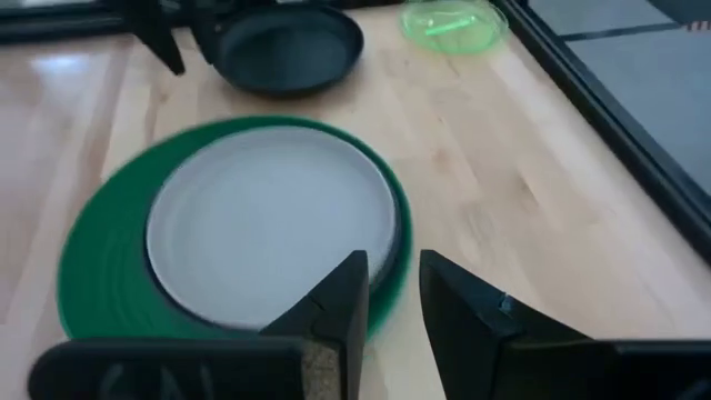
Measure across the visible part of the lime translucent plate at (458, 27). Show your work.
Physical size: about 15.3 cm
Edge pixels: (402, 26), (507, 26)
Size in the image = 507 - 402 = 105 px
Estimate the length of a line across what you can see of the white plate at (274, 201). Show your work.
Physical size: about 17.7 cm
Edge pixels: (155, 271), (379, 172)
Size in the image = sqrt((379 - 155)^2 + (271 - 172)^2) = 245 px
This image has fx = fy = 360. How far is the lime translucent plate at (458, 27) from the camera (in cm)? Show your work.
Distance = focal length * physical size / size in the image = 360 * 15.3 / 105 = 52.5 cm
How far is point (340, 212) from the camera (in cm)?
29.3
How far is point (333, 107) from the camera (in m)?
0.42
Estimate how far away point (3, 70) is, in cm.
46.3
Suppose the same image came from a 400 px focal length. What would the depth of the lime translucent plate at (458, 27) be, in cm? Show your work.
Distance = focal length * physical size / size in the image = 400 * 15.3 / 105 = 58.3 cm
